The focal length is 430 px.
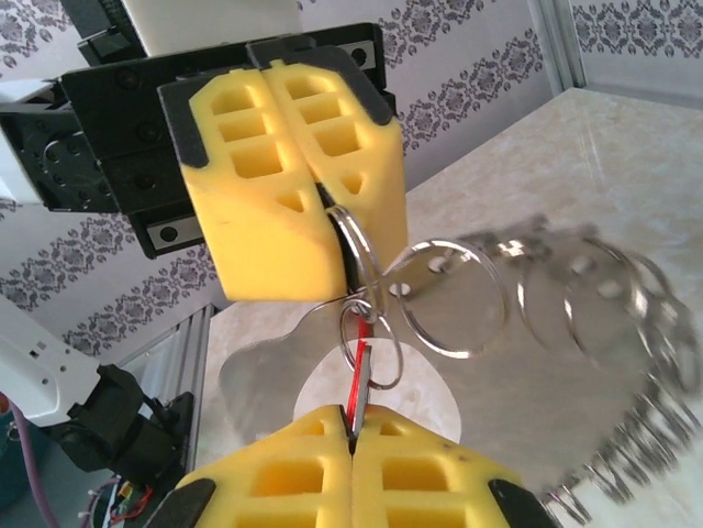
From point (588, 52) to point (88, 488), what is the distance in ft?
3.097

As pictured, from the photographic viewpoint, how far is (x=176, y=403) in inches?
23.03

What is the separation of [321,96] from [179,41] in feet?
0.186

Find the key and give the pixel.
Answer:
[364, 372]

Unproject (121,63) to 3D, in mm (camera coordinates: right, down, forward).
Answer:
(-63, -56, 118)

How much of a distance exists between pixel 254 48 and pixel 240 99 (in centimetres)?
2.3

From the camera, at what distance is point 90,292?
727mm

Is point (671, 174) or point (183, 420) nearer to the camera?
point (671, 174)

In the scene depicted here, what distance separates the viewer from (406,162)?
740 mm

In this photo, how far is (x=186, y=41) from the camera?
13.0 centimetres

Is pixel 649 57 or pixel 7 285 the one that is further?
pixel 7 285

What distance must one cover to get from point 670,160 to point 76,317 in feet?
2.919

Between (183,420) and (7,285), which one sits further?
(7,285)

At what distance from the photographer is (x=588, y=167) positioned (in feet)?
1.701

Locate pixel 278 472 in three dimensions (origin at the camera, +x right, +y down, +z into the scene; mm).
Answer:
(-12, 34, 71)

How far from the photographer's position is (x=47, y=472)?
0.618 metres

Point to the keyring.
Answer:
(354, 244)

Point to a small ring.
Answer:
(371, 343)

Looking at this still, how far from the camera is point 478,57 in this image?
683mm

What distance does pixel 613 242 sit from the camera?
0.416 meters
